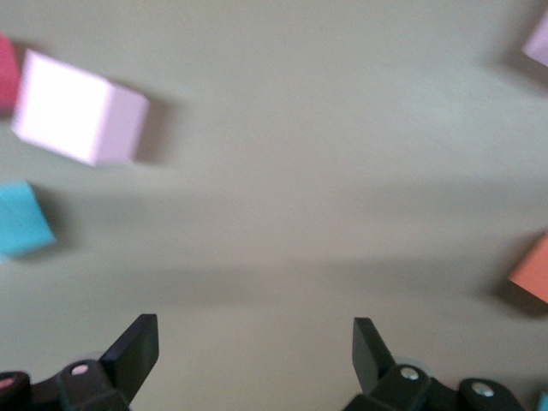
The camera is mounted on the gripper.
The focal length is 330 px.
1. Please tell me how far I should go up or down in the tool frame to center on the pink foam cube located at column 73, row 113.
In the wrist view, the vertical jog that puts the tool tip in line with the pink foam cube located at column 73, row 113 is 12.4 centimetres up.
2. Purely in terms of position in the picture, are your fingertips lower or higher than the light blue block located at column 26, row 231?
The fingertips are lower in the picture.
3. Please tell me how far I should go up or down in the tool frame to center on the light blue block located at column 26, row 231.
In the wrist view, the vertical jog that puts the tool tip in line with the light blue block located at column 26, row 231 is 3.1 centimetres up.
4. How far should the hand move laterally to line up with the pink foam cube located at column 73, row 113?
I need to move sideways to line up with the pink foam cube located at column 73, row 113, and the move is 13.6 centimetres to the left.
